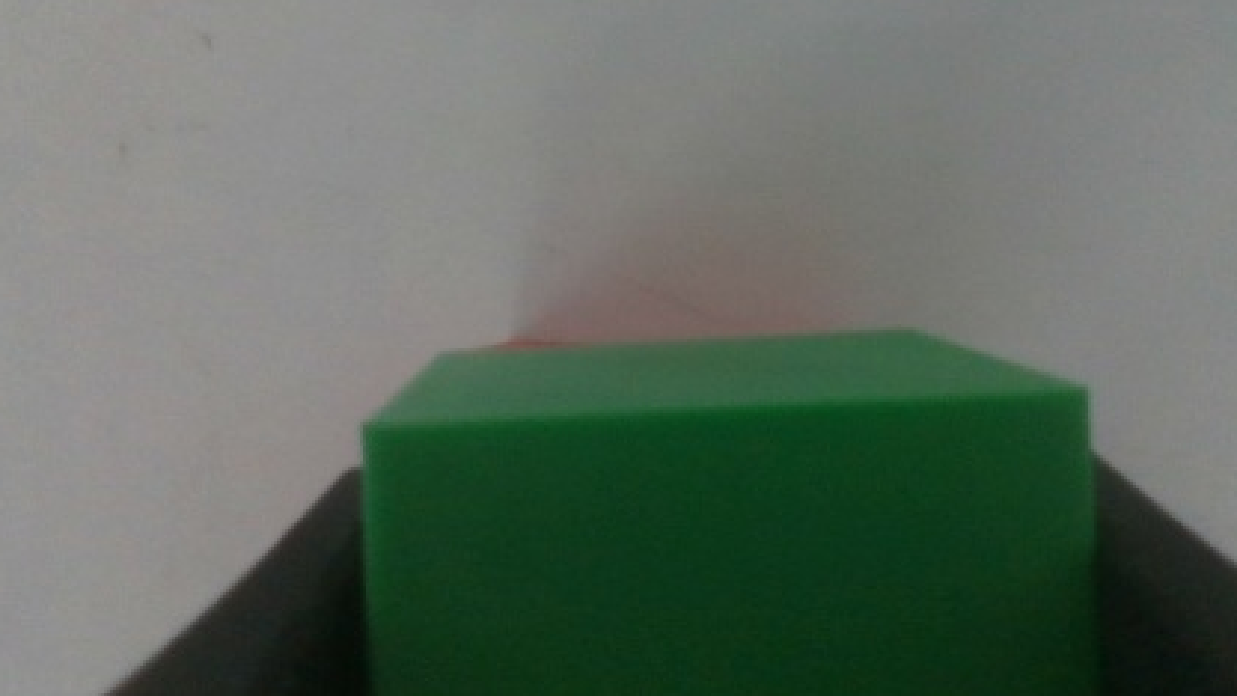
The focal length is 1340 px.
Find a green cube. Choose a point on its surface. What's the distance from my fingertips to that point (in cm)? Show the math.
Where the fingertips would meet: pixel (730, 568), depth: about 11.9 cm
Green cube: pixel (730, 542), depth: about 9.7 cm
Ahead = object depth - fingertip depth = 9.7 - 11.9 = -2.2 cm
Right of the fingertips: about -0.1 cm
Down from the fingertips: about -0.8 cm
Total distance = sqrt(ahead^2 + right^2 + down^2) = sqrt((-2.2)^2 + (-0.1)^2 + (-0.8)^2) = 2.3 cm
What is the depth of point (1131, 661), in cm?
9.4
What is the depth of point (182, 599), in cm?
19.2
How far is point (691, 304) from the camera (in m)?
0.196
